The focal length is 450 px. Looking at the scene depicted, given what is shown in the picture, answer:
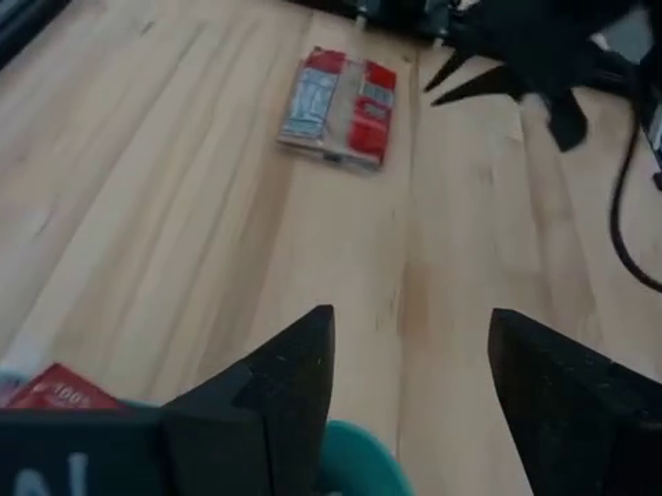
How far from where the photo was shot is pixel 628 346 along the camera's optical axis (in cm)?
36.9

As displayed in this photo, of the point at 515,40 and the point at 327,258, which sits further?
the point at 327,258

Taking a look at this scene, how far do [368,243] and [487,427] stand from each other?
17.4cm

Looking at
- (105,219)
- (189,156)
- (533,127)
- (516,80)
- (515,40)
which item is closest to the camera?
(515,40)

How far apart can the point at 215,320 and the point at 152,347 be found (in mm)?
43

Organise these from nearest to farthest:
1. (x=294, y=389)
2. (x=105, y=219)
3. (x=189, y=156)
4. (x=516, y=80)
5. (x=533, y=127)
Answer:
(x=294, y=389) → (x=516, y=80) → (x=105, y=219) → (x=189, y=156) → (x=533, y=127)

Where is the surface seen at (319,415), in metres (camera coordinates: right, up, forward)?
(-0.002, -0.033, 0.088)

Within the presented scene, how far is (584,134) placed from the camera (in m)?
0.31

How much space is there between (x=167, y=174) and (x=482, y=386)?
30.9 cm

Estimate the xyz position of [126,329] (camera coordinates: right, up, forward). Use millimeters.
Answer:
(-135, -55, 311)

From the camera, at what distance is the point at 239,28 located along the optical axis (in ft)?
1.75

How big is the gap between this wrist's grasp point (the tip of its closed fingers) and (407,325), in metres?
0.25

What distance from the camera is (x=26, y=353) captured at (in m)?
0.29

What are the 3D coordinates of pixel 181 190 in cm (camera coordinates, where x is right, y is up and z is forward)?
(-12.3, 4.8, 38.5)

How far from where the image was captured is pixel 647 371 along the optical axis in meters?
0.36

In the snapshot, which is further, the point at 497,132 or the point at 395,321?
the point at 497,132

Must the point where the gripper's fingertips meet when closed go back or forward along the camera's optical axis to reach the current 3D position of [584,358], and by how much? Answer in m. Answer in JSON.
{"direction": "back", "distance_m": 0.035}

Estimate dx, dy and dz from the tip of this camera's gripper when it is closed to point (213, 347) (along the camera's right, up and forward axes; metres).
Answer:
(-0.101, -0.048, 0.206)

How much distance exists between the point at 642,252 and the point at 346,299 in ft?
1.08

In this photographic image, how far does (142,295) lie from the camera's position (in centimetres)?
32.7

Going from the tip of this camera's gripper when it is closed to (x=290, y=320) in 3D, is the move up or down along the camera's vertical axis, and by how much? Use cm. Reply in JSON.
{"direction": "down", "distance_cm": 3.3}

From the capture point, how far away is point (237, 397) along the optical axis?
0.06 meters

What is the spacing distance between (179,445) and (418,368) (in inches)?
12.24

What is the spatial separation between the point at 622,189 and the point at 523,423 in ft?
1.71

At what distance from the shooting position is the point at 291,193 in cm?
40.4

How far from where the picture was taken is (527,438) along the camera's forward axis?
0.270ft
